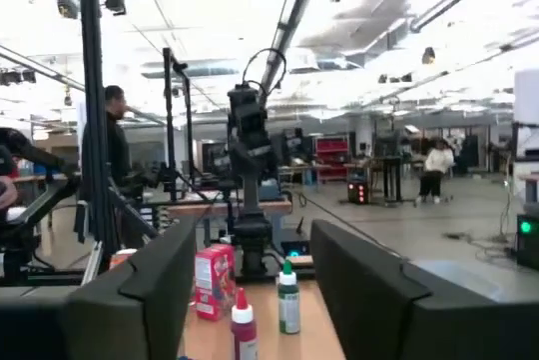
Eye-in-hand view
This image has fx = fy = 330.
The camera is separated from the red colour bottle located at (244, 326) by 40.9 cm.
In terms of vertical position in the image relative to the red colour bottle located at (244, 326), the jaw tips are further up.
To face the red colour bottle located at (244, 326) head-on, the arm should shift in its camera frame down.
